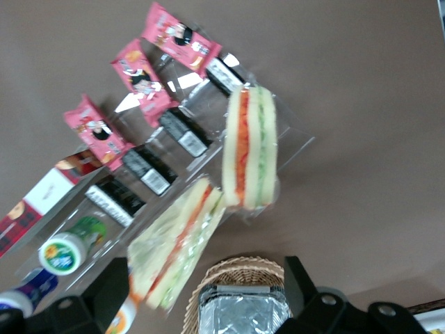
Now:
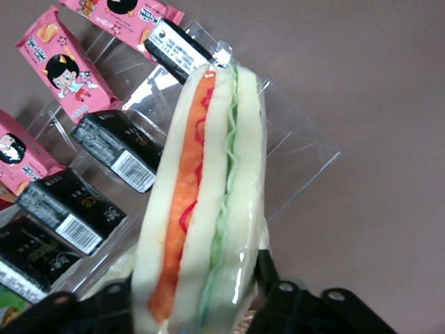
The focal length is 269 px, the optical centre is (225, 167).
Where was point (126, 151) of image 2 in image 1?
[188, 131]
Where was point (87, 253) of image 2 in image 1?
[158, 194]
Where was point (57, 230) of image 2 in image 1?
[142, 179]
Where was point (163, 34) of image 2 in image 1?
[215, 65]
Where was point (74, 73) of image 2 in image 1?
[147, 82]
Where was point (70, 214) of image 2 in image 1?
[151, 169]
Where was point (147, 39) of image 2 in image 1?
[205, 67]
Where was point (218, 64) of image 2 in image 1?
[249, 85]
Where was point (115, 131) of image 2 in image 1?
[182, 119]
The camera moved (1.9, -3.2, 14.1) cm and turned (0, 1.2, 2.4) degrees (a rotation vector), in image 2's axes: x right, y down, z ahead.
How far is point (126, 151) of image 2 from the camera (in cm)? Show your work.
Match in image 1: (188, 131)
Lens distortion: small
With the camera's turn undone = (188, 131) rotated by (0, -1.2, -2.4) degrees = (181, 133)
Shift in x = 181 - 126 = 55 px
Pixels from centre = 181 - 225 = -44 px
Depth = (focal length * move right - pixels from centre * move ahead) / shift = (269 * 1.9 - (-44) * 14.1) / 55 = (511.1 - (-620.4)) / 55 = 1131.5 / 55 = 20.6 cm
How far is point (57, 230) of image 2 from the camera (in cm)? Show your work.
Match in image 1: (142, 179)
Lens distortion: small
With the camera's turn undone = (142, 179) rotated by (0, -1.2, -2.4) degrees = (136, 183)
Shift in x = 136 - 57 = 79 px
Pixels from centre = 136 - 225 = -89 px
Depth = (focal length * move right - pixels from centre * move ahead) / shift = (269 * 1.9 - (-89) * 14.1) / 79 = (511.1 - (-1254.9)) / 79 = 1766 / 79 = 22.4 cm
